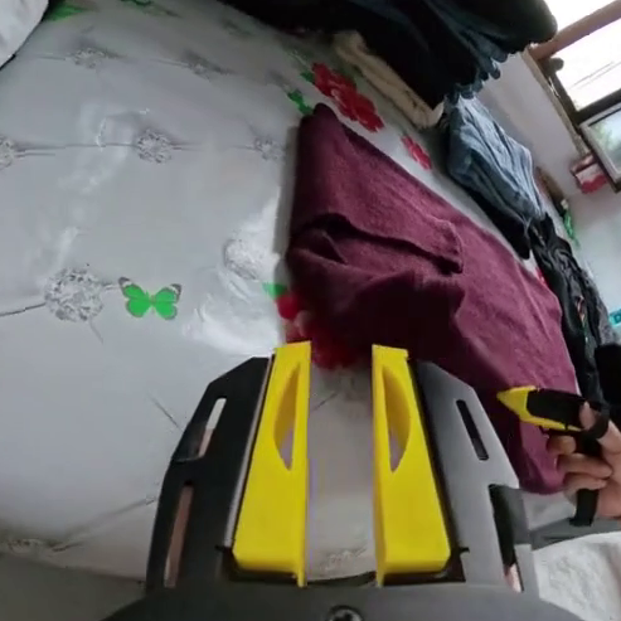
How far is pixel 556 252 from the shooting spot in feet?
4.049

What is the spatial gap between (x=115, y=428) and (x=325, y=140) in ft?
1.242

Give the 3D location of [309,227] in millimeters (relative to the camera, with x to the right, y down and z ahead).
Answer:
(-2, -84, 354)

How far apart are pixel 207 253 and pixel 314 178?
0.156 meters

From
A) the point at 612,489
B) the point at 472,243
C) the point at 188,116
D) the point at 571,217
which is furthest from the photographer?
the point at 571,217

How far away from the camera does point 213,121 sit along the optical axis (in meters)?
0.362

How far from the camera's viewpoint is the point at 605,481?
9.45 inches

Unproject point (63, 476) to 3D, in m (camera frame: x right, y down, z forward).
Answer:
(-0.146, 0.090, 0.164)

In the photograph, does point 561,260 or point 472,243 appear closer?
point 472,243

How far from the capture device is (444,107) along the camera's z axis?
76.1 centimetres

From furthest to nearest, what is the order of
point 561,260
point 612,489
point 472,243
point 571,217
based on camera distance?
point 571,217, point 561,260, point 472,243, point 612,489

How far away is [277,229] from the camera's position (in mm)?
355

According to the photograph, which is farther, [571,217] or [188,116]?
[571,217]

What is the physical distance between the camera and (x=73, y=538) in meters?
0.157

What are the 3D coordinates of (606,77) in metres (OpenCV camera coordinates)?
(2.131, -1.857, 1.754)

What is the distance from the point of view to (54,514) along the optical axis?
0.506ft

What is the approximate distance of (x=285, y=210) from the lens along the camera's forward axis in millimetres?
374

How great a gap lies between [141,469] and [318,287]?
0.679 feet

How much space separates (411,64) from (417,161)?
0.220 meters

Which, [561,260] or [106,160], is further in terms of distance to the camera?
[561,260]

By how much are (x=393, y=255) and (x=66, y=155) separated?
1.223 ft

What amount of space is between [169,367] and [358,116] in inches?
22.06

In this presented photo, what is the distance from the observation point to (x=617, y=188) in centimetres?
182.0
